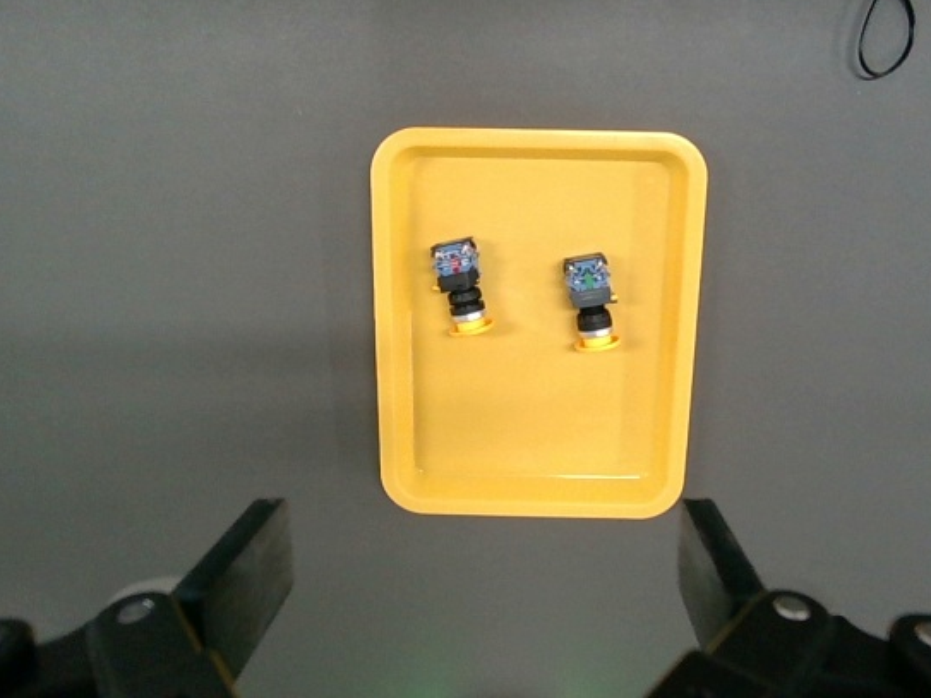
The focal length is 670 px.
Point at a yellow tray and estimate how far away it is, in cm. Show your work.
Location: (501, 422)
Edge pixels: (533, 515), (540, 131)
Apparent span = sqrt((540 - 533)^2 + (515 - 131)^2) = 384 px
True span: about 33.6 cm
Distance = focal length * true span / apparent span = 670 * 33.6 / 384 = 58.6 cm
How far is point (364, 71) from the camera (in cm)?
53.5
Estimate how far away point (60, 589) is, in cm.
65.1
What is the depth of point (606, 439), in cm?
60.1
